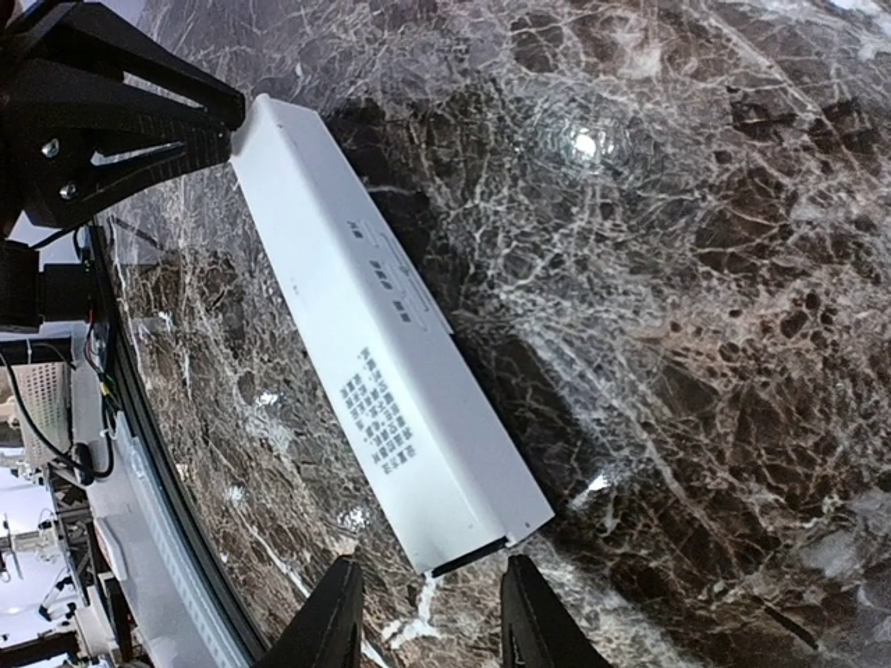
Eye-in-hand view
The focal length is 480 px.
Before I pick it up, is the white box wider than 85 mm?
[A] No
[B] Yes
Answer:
A
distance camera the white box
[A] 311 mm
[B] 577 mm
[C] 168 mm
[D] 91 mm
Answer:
D
